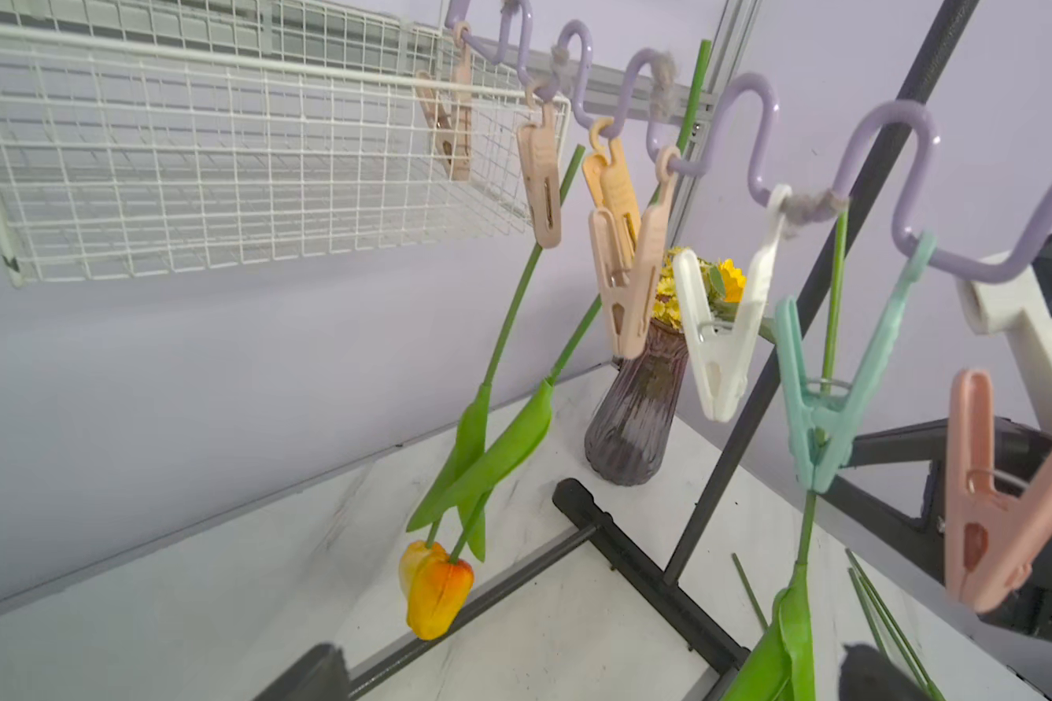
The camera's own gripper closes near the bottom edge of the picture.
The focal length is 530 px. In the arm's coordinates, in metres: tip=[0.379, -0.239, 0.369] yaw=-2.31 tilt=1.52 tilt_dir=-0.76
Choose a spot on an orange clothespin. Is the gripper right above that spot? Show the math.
Orange clothespin: pixel (1002, 527)
Where the gripper would land: below the picture
Error right in the picture: about 0.111 m
Error up in the picture: about 0.048 m
Picture right, in the arm's axes = (cos(yaw), sin(yaw)) = (cos(-2.31), sin(-2.31)) = (-0.674, -0.739)
Picture up, in the arm's axes = (-sin(yaw), cos(yaw)) = (0.739, -0.674)
Move = error right * picture right + error up * picture up = 0.111 * (-0.674, -0.739) + 0.048 * (0.739, -0.674) = (-0.039, -0.114) m
Target = tip + move = (0.379, -0.239) + (-0.039, -0.114) = (0.340, -0.353) m
Distance to move = sqrt((-0.039)^2 + (-0.114)^2) = 0.120 m
Lined up (within 0.02 m)? 0.120 >= 0.02, so no
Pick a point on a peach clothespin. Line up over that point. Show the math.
Peach clothespin: pixel (629, 258)
Where the gripper would land: below the picture
Error right in the picture: about 0.006 m
Error up in the picture: about 0.146 m
Picture right, in the arm's axes = (cos(yaw), sin(yaw)) = (cos(-2.31), sin(-2.31)) = (-0.674, -0.739)
Picture up, in the arm's axes = (-sin(yaw), cos(yaw)) = (0.739, -0.674)
Move = error right * picture right + error up * picture up = 0.006 * (-0.674, -0.739) + 0.146 * (0.739, -0.674) = (0.104, -0.103) m
Target = tip + move = (0.379, -0.239) + (0.104, -0.103) = (0.483, -0.342) m
Distance to move = sqrt(0.104^2 + (-0.103)^2) = 0.146 m
Lined up to begin with (within 0.02 m)? 0.146 >= 0.02, so no
